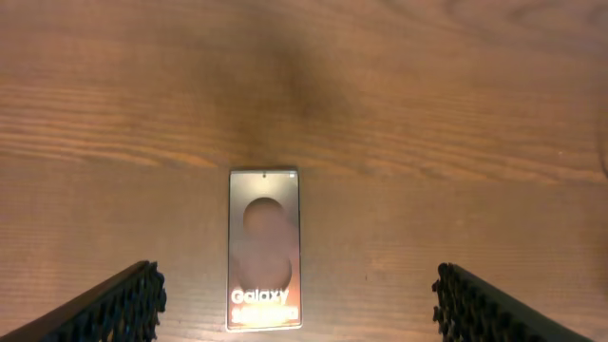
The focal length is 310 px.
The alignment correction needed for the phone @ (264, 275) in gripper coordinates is 44 millimeters to the left and 167 millimeters down.
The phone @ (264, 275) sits 243 millimeters from the gripper's fingertips.
